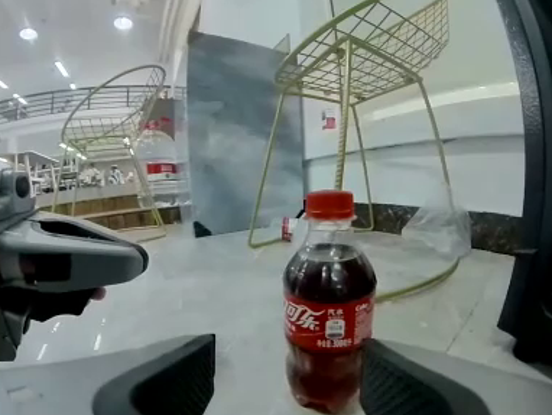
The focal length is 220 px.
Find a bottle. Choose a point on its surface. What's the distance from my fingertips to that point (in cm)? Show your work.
Where the fingertips would meet: at (268, 334), depth ≈ 10.7 cm
Bottle: at (330, 282), depth ≈ 11.4 cm
Forward = object depth - fingertip depth = 11.4 - 10.7 = 0.7 cm
Right of the fingertips ≈ 3.3 cm
Down from the fingertips ≈ -2.6 cm
Total distance = √(forward² + right² + down²) = √(0.7² + 3.3² + (-2.6)²) = 4.3 cm
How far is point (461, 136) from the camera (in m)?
0.448
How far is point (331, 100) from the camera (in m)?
0.580
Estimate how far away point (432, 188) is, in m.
0.555
